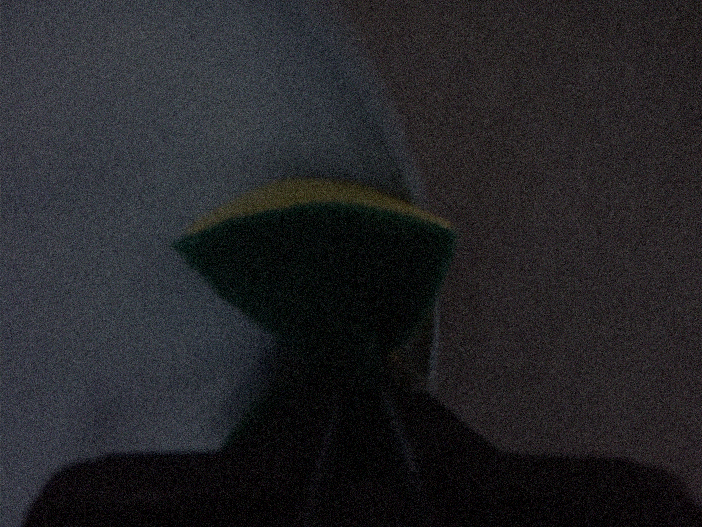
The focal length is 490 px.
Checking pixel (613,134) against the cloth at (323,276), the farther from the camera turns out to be pixel (613,134).
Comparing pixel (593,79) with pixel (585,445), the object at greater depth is pixel (593,79).
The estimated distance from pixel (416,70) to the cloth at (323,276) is 27 cm.
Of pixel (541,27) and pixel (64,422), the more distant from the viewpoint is pixel (541,27).
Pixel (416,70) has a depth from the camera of 34 cm.
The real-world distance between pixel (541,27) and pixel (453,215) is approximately 18 cm.
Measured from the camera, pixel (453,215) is 33 cm away.
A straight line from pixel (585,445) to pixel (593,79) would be 28 cm long.
